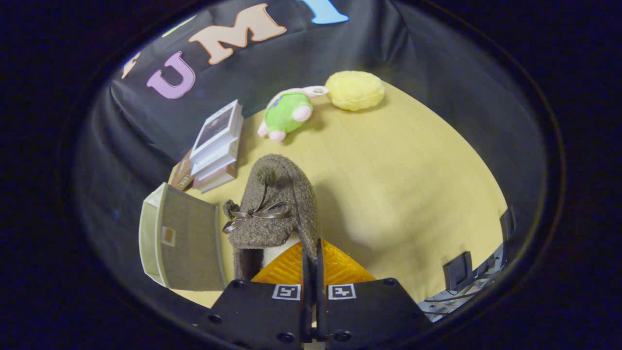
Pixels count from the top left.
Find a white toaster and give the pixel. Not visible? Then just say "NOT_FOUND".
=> NOT_FOUND
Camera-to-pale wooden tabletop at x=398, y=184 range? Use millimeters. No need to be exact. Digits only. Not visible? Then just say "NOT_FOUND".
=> 291
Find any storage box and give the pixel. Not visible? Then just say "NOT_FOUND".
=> x=187, y=238
